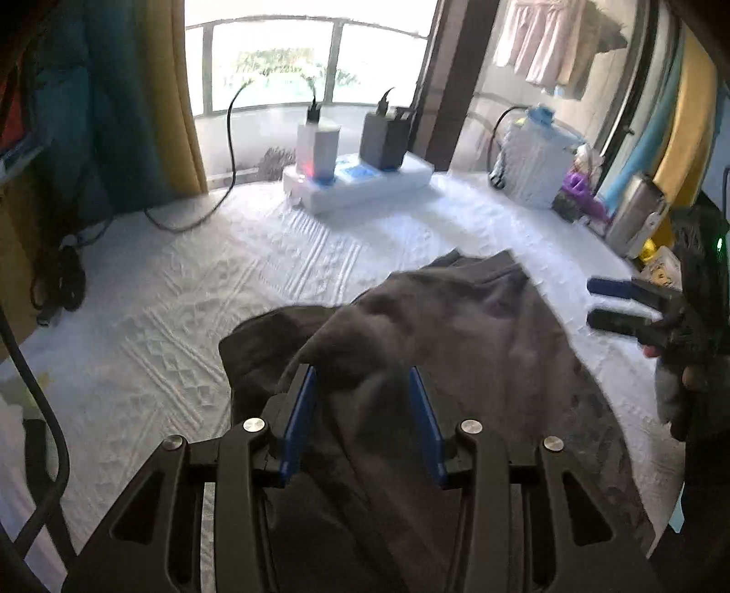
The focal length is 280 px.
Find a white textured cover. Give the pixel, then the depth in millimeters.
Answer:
[183,297], 179 millimeters

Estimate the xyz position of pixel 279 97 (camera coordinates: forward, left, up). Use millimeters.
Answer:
(1374, 527, 1301)

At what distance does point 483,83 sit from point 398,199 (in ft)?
7.098

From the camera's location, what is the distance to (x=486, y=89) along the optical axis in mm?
1554

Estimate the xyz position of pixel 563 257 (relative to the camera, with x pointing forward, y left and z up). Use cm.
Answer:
(30.4, -27.1, 6.0)

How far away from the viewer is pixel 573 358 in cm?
17.3

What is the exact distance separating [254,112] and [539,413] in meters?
1.775

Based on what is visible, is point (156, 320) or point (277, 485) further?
point (156, 320)

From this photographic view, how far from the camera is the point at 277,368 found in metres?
0.132

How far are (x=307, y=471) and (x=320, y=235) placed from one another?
197 mm

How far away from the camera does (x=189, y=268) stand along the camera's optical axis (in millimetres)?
198

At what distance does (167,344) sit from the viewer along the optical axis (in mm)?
153

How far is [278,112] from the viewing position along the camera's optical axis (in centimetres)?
130.7

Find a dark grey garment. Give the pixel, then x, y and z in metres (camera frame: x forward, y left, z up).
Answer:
(479, 329), at (0.177, -0.079, -0.018)

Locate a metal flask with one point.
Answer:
(634, 210)

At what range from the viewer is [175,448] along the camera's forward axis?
6.3 cm

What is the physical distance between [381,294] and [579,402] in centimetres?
16.5

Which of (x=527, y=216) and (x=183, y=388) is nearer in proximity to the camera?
(x=183, y=388)

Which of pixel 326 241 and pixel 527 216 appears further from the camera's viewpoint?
pixel 527 216

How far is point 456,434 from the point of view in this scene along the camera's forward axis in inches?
2.92
